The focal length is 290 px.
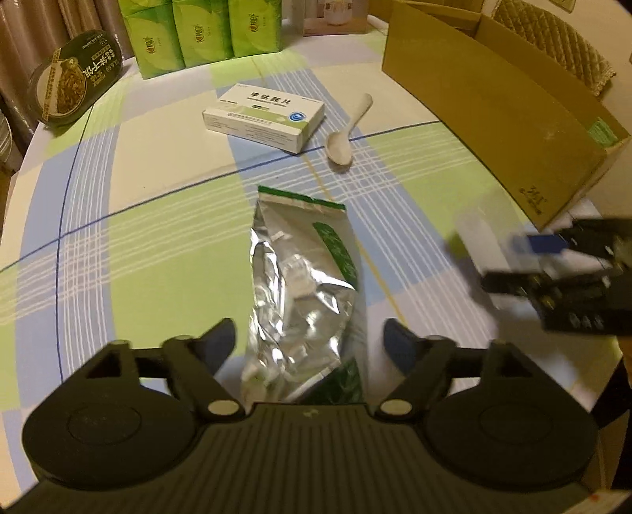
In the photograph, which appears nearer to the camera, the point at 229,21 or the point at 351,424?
the point at 351,424

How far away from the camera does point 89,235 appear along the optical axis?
0.236m

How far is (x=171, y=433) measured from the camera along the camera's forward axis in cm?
4.8

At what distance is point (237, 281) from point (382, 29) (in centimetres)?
61.9

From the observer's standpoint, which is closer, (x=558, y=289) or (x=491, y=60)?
(x=558, y=289)

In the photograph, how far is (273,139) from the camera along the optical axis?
0.284 meters

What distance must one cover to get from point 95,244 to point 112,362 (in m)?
0.216

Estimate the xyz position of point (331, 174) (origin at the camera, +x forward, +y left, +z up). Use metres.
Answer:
(0.279, -0.020, 0.075)

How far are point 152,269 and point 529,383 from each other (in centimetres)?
25.5

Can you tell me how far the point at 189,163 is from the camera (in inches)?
11.09

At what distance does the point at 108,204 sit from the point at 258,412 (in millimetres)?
291

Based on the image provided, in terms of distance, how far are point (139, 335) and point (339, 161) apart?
24.0 centimetres

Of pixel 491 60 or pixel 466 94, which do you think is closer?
pixel 491 60

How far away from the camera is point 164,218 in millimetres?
248

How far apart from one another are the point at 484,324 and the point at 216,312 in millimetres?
213

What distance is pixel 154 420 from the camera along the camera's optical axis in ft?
0.166

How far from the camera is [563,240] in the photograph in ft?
0.561

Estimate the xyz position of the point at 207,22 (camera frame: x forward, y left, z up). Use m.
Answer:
(0.327, 0.158, 0.349)

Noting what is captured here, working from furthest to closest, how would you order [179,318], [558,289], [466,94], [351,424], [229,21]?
[229,21] → [466,94] → [179,318] → [558,289] → [351,424]

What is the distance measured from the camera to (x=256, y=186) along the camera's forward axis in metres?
0.269

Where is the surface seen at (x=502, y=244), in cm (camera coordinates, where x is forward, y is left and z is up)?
(18.5, -14.1, 0.6)

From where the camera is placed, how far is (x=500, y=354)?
0.255 ft

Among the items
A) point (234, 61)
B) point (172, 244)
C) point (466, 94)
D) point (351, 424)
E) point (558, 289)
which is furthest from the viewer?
point (234, 61)
